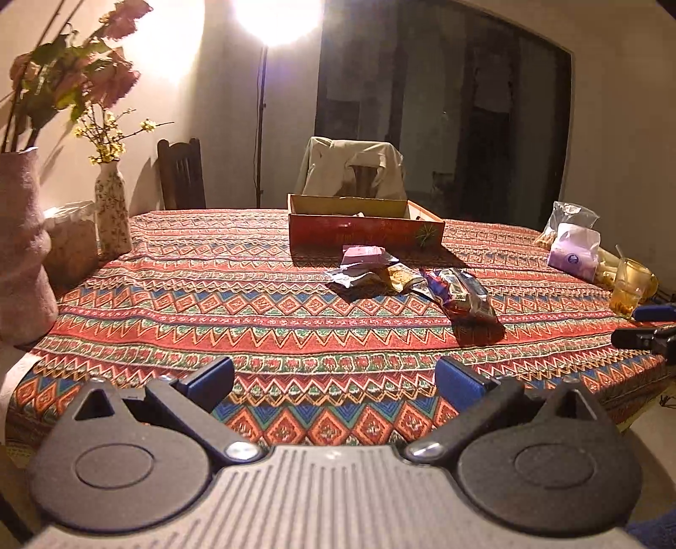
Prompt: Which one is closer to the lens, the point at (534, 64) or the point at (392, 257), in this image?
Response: The point at (392, 257)

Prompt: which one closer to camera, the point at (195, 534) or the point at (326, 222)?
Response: The point at (195, 534)

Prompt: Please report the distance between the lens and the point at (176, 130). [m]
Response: 1.006 meters

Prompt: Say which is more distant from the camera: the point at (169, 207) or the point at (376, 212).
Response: The point at (169, 207)

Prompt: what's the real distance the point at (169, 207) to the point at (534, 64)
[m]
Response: 2.999 meters

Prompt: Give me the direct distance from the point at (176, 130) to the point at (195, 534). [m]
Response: 1.295 meters

